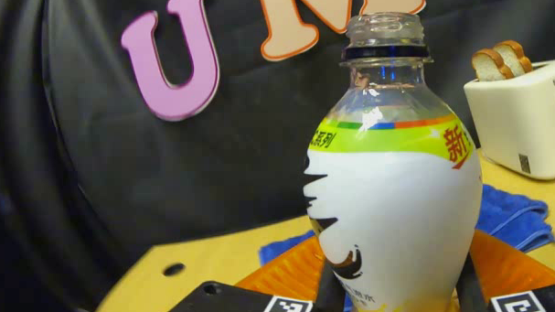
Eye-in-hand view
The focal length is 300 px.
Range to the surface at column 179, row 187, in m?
0.697
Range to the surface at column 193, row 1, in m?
0.573
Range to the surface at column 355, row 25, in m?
0.084
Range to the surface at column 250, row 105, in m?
0.611
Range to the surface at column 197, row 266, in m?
0.508
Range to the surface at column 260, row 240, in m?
0.547
